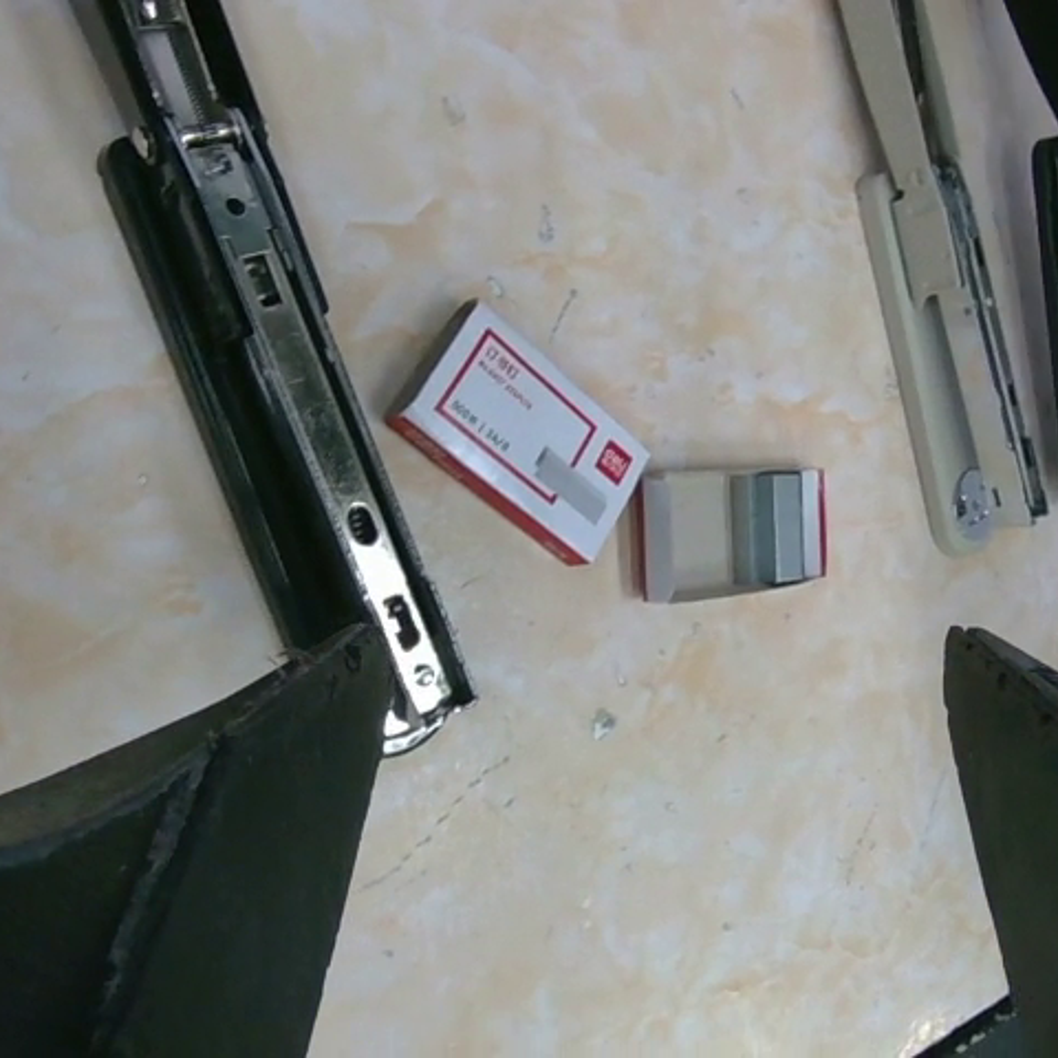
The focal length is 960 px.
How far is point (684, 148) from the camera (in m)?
0.300
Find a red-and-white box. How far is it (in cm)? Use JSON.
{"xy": [497, 417], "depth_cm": 24.7}
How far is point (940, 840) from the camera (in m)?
0.387
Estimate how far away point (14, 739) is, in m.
0.195
